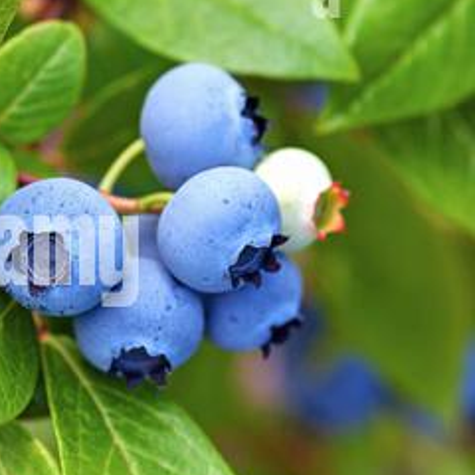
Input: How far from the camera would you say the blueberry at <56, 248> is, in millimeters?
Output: 210 millimeters
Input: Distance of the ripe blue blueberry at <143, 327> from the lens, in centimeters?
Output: 21 centimeters
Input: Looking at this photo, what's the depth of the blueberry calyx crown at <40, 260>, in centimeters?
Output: 21 centimeters
